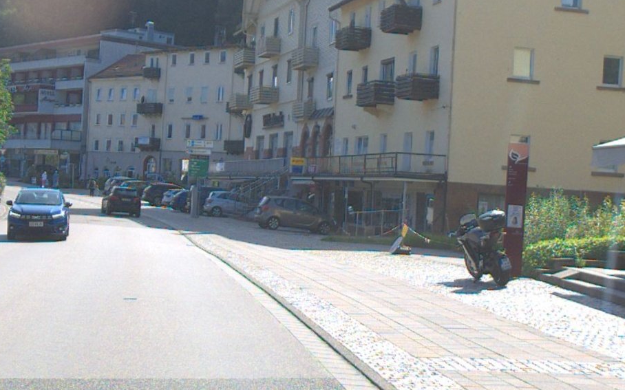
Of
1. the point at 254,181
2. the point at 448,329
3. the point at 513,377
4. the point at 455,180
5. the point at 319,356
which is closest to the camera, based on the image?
the point at 513,377

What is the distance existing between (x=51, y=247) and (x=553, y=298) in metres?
16.0

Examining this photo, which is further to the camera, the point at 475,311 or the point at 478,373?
the point at 475,311

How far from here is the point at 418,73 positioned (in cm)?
5326

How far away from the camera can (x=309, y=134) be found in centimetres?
7084

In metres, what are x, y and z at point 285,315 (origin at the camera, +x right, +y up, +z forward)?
(-0.35, -1.51, 14.60)

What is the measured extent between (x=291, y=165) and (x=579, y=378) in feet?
171

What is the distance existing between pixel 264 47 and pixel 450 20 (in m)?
29.5

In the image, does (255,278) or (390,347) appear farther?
(255,278)

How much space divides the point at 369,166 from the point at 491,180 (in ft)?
18.8

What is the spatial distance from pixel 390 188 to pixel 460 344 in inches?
1727

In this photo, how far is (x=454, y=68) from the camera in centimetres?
4952

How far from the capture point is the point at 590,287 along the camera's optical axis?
19.0m

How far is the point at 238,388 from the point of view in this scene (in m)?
8.98

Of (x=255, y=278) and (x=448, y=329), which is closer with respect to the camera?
(x=448, y=329)

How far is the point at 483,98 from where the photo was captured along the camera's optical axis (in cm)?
4990

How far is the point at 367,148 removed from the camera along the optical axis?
59748mm

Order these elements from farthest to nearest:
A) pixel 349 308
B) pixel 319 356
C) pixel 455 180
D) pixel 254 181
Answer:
pixel 254 181
pixel 455 180
pixel 349 308
pixel 319 356

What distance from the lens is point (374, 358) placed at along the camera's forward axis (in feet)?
35.7

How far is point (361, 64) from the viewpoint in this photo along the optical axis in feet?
203

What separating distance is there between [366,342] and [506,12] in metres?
40.0

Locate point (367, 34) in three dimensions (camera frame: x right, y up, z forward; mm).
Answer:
(2981, 8227, 60250)

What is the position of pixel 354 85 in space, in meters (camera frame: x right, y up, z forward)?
(2.32, 5.83, 62.48)
